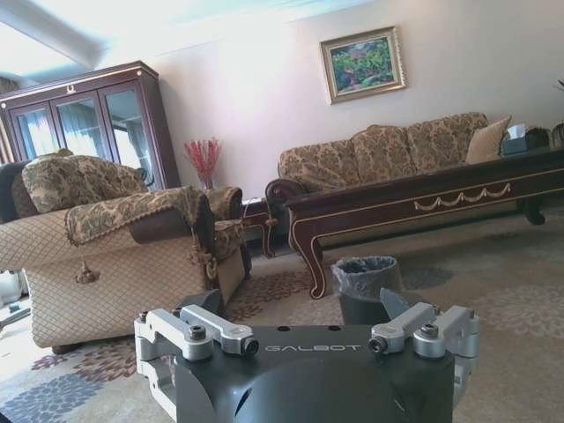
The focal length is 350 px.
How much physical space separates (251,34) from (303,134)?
1.191 m

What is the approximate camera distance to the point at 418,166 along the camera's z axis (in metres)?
3.297

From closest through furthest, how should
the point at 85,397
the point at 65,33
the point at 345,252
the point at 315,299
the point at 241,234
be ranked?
the point at 85,397 → the point at 315,299 → the point at 241,234 → the point at 345,252 → the point at 65,33

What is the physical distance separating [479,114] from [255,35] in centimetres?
240.9

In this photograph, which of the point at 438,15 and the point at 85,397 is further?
the point at 438,15

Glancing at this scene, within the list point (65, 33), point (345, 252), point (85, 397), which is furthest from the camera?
point (65, 33)

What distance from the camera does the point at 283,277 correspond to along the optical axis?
2.307 metres

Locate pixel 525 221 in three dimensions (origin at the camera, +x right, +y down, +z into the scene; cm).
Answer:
(174.5, 3.6, 248.5)

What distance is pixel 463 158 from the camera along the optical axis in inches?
125.23

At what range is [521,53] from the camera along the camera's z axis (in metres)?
3.489

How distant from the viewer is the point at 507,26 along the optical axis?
137.04 inches

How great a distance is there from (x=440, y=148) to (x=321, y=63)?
4.918 ft

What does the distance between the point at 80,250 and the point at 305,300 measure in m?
1.056

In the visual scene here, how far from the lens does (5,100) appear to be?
3.462 metres

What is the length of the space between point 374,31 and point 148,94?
2.401m

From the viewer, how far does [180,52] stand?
147.09 inches

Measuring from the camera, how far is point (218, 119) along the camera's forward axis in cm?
377.0

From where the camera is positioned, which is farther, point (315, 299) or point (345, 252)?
point (345, 252)

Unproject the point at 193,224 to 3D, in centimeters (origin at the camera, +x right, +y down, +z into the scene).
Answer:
(-38.0, 3.3, 145.9)

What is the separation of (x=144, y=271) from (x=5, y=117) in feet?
10.471

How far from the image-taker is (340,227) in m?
1.708

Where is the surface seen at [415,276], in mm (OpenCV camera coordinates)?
(679, 308, 1786)

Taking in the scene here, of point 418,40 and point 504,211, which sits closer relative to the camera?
point 504,211
